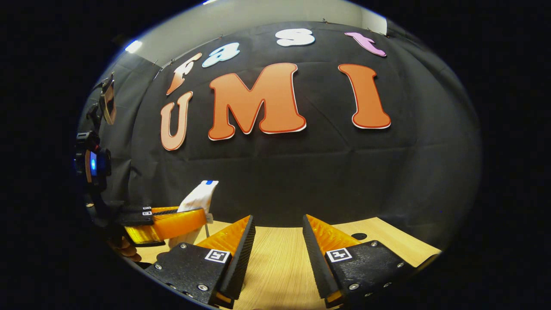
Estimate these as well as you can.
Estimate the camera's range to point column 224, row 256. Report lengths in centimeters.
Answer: 6.2
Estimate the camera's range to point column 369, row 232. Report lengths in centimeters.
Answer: 29.6
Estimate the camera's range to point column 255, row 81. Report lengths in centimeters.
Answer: 44.0
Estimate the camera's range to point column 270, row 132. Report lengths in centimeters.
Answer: 45.1
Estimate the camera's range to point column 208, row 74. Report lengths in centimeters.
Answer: 49.6
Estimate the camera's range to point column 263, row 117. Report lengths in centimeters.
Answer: 45.1
